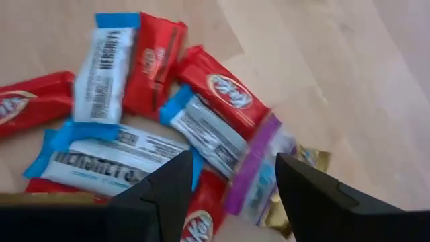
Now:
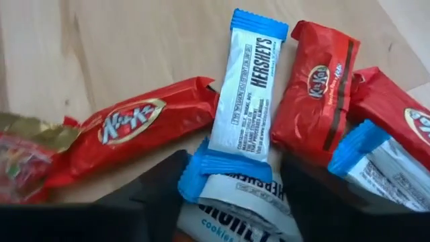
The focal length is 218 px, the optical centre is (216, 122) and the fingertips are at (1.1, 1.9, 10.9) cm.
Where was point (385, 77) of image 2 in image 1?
[204, 53]
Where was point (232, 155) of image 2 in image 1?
[88, 122]
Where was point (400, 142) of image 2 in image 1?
[204, 97]
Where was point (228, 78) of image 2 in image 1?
[82, 68]
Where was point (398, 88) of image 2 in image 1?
[213, 60]
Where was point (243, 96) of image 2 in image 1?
[93, 79]
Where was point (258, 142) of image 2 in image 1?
[105, 110]
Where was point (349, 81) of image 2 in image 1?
[170, 58]
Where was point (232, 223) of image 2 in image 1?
[95, 168]
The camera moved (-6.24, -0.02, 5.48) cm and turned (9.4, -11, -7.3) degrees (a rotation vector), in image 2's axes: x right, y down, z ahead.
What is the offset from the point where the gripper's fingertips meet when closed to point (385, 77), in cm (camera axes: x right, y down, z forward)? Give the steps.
Same point in image 1: (204, 53)
Lens distortion: small
With the camera's turn undone = (204, 53) rotated by (-9.4, 11, 7.3) degrees = (252, 92)
Disparity in x = 252 - 385 = -133 px
Pixels from centre = 252 - 216 = 36 px
Depth = (focal length * move right - pixels from centre * move ahead) / disparity = (218 * (-6.24) - 36 * 5.48) / (-133) = (-1360.32 - 197.28) / (-133) = -1557.6 / (-133) = 11.7 cm
Right of the camera = (x - centre x) * depth / focal length = (385 - 216) * 11.7 / 218 = 9.1 cm
Down from the camera = (y - centre y) * depth / focal length = (77 - 122) * 11.7 / 218 = -2.4 cm
From the fingertips = (right, down, depth) - fingertips = (9.1, -2.4, 11.7) - (1.1, 1.9, 10.9) = (8.0, -4.3, 0.8) cm
Would the fingertips close on that exact spot? no
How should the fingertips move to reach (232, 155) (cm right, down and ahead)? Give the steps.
Same point in image 1: (88, 122)
Lens distortion: small
With the camera's turn undone = (88, 122) rotated by (-9.4, 11, 7.3) degrees = (137, 144)
Disparity in x = 137 - 232 = -95 px
Pixels from centre = 137 - 216 = -79 px
Depth = (focal length * move right - pixels from centre * move ahead) / disparity = (218 * (-6.24) - (-79) * 5.48) / (-95) = (-1360.32 - (-432.92)) / (-95) = -927.4 / (-95) = 9.8 cm
Right of the camera = (x - centre x) * depth / focal length = (232 - 216) * 9.8 / 218 = 0.7 cm
Down from the camera = (y - centre y) * depth / focal length = (155 - 122) * 9.8 / 218 = 1.5 cm
From the fingertips = (right, down, depth) - fingertips = (0.7, 1.5, 9.8) - (1.1, 1.9, 10.9) = (-0.4, -0.4, -1.1) cm
Would the fingertips close on that exact spot? yes
